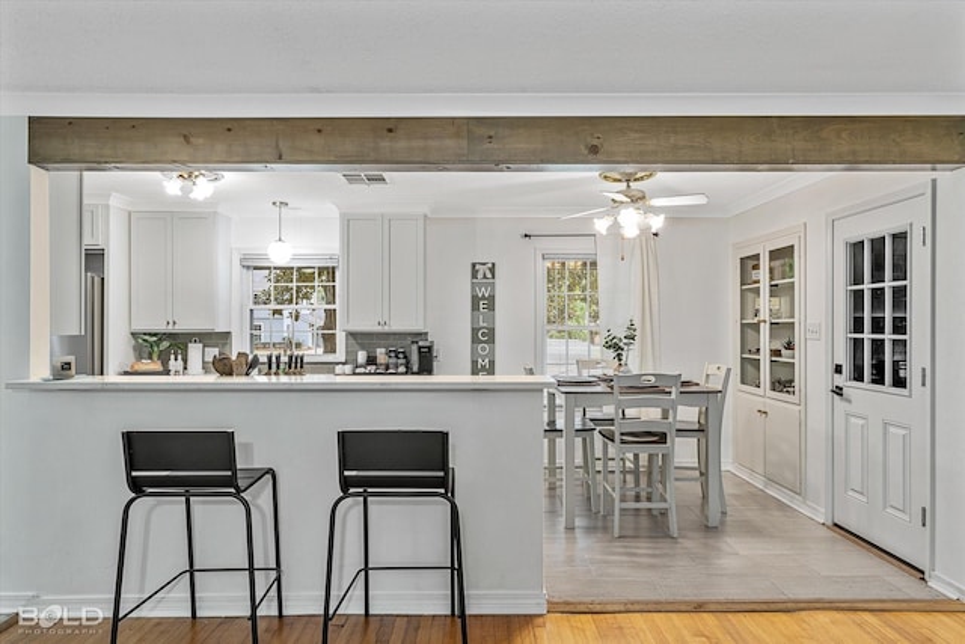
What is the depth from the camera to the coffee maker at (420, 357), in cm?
633.6
